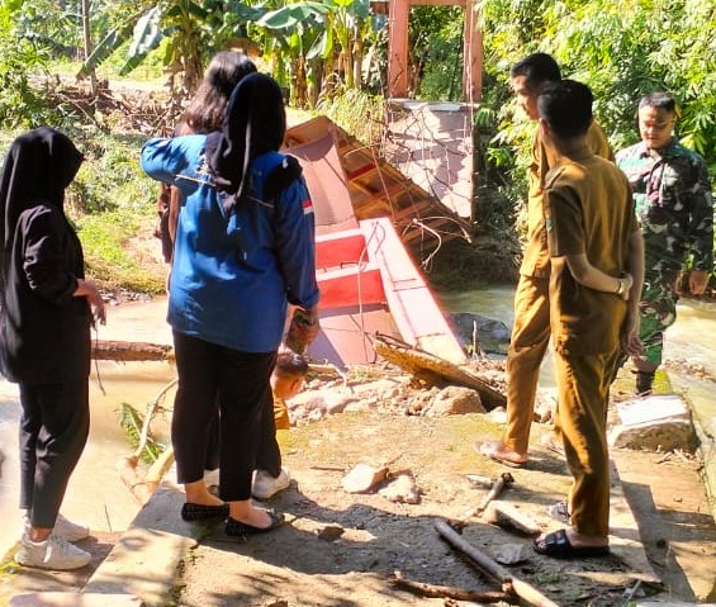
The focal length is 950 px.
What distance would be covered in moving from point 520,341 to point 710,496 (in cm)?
134

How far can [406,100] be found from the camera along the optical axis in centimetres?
1269

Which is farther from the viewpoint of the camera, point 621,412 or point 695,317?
point 695,317

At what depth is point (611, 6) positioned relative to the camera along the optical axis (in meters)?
9.49

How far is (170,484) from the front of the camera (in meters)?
3.85

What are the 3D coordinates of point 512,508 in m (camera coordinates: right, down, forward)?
(0.60, 0.79, 3.70)

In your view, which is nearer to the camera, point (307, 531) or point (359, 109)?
point (307, 531)

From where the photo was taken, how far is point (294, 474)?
13.4 ft

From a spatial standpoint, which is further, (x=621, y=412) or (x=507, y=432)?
(x=621, y=412)

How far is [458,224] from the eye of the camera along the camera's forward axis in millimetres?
10995

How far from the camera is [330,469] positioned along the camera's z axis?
4172 mm

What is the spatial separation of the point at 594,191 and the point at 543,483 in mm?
1427

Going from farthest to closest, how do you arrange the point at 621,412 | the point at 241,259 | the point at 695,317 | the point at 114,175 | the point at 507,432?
the point at 114,175 > the point at 695,317 > the point at 621,412 > the point at 507,432 > the point at 241,259

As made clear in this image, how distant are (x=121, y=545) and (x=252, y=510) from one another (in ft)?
1.55

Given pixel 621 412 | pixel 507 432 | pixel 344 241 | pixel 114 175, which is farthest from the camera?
pixel 114 175

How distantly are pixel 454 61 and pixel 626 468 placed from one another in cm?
1041

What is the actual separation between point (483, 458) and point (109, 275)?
23.7 ft

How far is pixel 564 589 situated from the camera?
3.18 meters

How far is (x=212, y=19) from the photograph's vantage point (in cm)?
1461

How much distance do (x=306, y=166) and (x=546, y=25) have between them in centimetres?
369

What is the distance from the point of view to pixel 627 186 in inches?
130

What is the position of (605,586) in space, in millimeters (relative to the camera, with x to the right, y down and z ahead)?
(822, 940, 3200)

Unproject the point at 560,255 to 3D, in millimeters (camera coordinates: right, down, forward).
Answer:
(670, -159, 3149)
